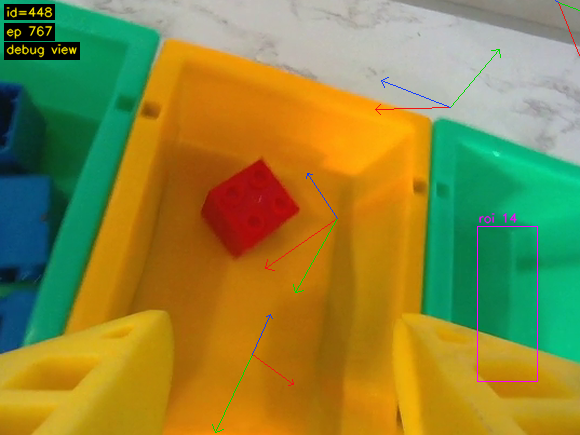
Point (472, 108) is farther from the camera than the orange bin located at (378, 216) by 10.1 centimeters.
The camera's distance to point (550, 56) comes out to 33.6 centimeters.
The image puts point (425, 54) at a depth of 29.9 centimeters.
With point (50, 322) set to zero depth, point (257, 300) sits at 9.4 centimeters.
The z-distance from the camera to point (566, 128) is 32.1 centimeters.
